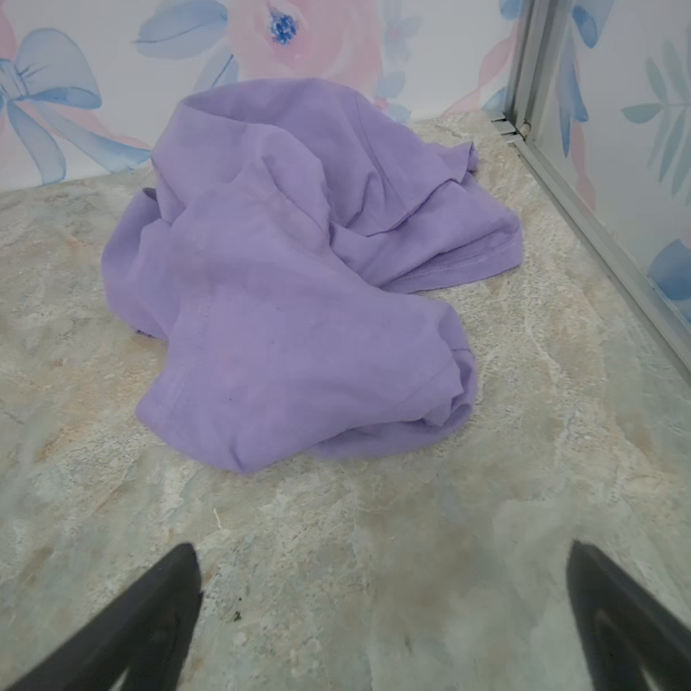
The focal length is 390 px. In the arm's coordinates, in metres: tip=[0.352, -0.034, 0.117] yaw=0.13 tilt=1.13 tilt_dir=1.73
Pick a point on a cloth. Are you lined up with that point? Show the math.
Cloth: pixel (303, 286)
Spot straight below the gripper: (398, 610)
Error right in the image ≈ -0.043 m
Error up in the image ≈ 0.124 m
Image right, in the arm's axes = (cos(yaw), sin(yaw)) = (cos(0.13), sin(0.13)) = (0.992, 0.130)
Image up, in the arm's axes = (-sin(yaw), cos(yaw)) = (-0.130, 0.992)
Move = error right × image right + error up × image up = -0.043 × (0.992, 0.130) + 0.124 × (-0.130, 0.992) = (-0.059, 0.117) m
Target = tip + move = (0.352, -0.034) + (-0.059, 0.117) = (0.293, 0.083) m
Distance to move = √((-0.059)² + 0.117²) = 0.131 m
Lined up (within 0.02 m)? 0.131 ≥ 0.02, so no
